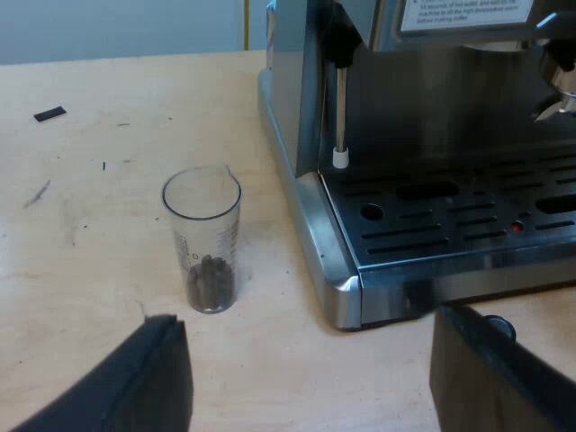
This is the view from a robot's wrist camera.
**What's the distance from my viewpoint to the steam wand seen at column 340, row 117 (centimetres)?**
40.7 centimetres

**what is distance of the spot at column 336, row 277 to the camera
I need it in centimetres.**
39.4 centimetres

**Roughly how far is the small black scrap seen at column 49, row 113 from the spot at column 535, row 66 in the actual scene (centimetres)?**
47.9 centimetres

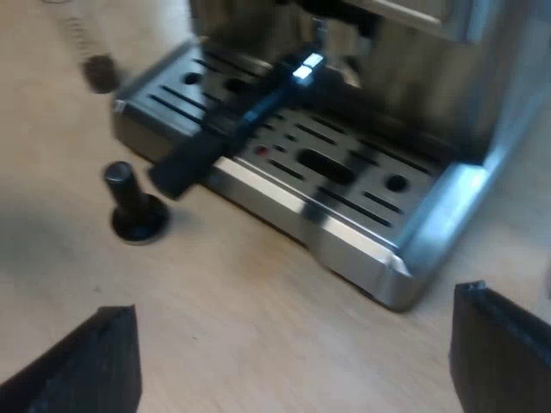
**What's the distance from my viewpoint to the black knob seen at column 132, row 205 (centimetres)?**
43.9 centimetres

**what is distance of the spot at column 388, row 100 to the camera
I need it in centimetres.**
44.5 centimetres

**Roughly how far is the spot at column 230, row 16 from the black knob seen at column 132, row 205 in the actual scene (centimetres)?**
20.2 centimetres

